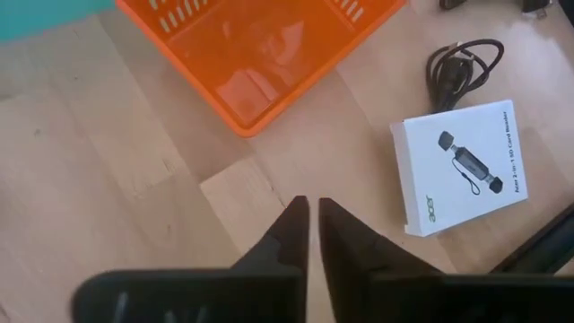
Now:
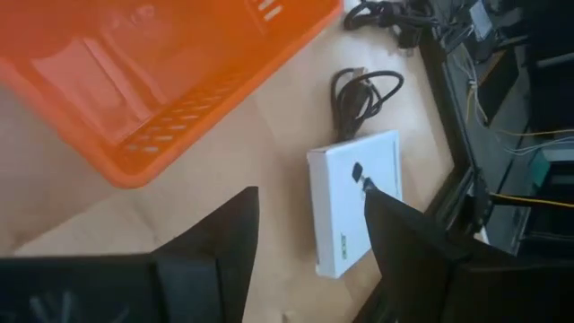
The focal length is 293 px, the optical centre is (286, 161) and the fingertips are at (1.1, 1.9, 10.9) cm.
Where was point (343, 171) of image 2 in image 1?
[426, 139]
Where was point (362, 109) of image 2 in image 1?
[462, 83]
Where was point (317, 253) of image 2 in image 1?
[405, 214]
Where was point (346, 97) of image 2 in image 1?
[441, 73]
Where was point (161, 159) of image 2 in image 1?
[264, 121]
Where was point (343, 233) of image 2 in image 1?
[429, 196]
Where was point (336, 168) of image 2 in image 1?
[416, 135]
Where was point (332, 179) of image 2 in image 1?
[411, 146]
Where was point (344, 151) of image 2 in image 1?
[427, 120]
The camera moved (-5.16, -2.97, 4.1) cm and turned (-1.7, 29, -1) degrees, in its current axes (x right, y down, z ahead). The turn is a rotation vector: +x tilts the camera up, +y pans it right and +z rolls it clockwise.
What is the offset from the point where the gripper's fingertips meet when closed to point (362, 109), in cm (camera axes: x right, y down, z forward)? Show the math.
In image 1: (462, 83)
Lens distortion: small
Corrected for the turn = (462, 83) rotated by (1.7, -29, 1) degrees = (298, 87)
Parallax in x = 298 - 362 = -64 px
Pixels from centre = 298 - 286 = 12 px
Depth = (focal length · move right - pixels from centre · move ahead) / parallax = (293 · (-5.16) - 12 · 4.1) / (-64) = (-1511.88 - 49.2) / (-64) = -1561.08 / (-64) = 24.4 cm
Right of the camera = (x - centre x) · depth / focal length = (362 - 286) · 24.4 / 293 = 6.3 cm
Down from the camera = (y - centre y) · depth / focal length = (109 - 161) · 24.4 / 293 = -4.3 cm
From the fingertips = (right, down, depth) - fingertips = (6.3, -4.3, 24.4) - (1.1, 1.9, 10.9) = (5.2, -6.2, 13.5) cm
Would the fingertips close on that exact spot? no
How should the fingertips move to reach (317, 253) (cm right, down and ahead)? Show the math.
In image 1: (405, 214)
Lens distortion: small
Corrected for the turn = (405, 214) rotated by (1.7, -29, 1) degrees = (250, 202)
Parallax in x = 250 - 317 = -67 px
Pixels from centre = 250 - 286 = -36 px
Depth = (focal length · move right - pixels from centre · move ahead) / parallax = (293 · (-5.16) - (-36) · 4.1) / (-67) = (-1511.88 - (-147.6)) / (-67) = -1364.28 / (-67) = 20.4 cm
Right of the camera = (x - centre x) · depth / focal length = (317 - 286) · 20.4 / 293 = 2.2 cm
Down from the camera = (y - centre y) · depth / focal length = (253 - 161) · 20.4 / 293 = 6.4 cm
From the fingertips = (right, down, depth) - fingertips = (2.2, 6.4, 20.4) - (1.1, 1.9, 10.9) = (1.1, 4.5, 9.5) cm
Would the fingertips close on that exact spot? no
